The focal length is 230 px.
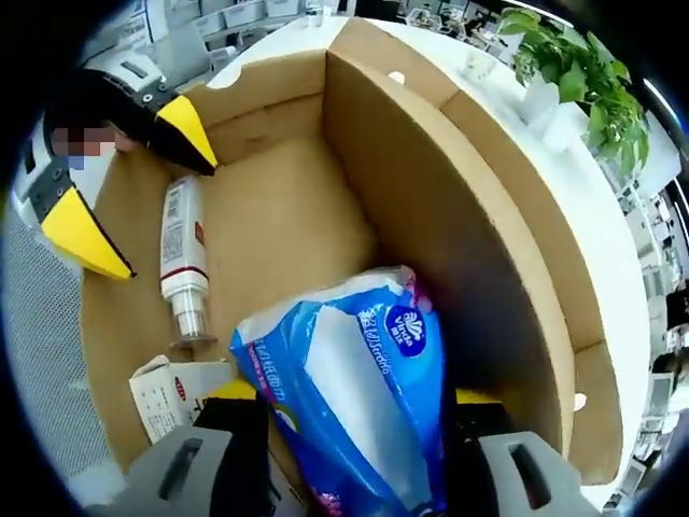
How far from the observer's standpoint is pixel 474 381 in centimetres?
8.7

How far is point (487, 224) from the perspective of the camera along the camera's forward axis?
0.063m

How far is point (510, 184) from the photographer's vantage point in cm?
16.1

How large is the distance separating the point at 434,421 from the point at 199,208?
183 millimetres

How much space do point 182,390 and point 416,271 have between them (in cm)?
12.4

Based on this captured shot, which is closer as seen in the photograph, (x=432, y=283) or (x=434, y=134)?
(x=434, y=134)

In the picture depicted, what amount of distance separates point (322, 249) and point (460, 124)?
196 mm

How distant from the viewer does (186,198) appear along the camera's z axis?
0.388ft

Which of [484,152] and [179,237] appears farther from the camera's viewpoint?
[484,152]

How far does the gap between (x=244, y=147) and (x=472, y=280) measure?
0.630 feet

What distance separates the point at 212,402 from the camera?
6.9 cm

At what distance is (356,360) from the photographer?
0.236ft

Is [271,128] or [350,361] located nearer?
[350,361]

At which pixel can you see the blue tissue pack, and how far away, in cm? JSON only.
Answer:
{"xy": [350, 377], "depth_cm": 7.0}

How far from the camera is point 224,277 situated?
133mm

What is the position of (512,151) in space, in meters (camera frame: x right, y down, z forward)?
(0.147, -0.117, 0.150)

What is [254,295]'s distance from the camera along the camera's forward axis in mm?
133

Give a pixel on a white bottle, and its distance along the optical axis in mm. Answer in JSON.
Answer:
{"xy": [183, 259], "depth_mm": 106}

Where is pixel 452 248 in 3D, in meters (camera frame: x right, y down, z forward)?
(0.038, -0.011, 0.083)
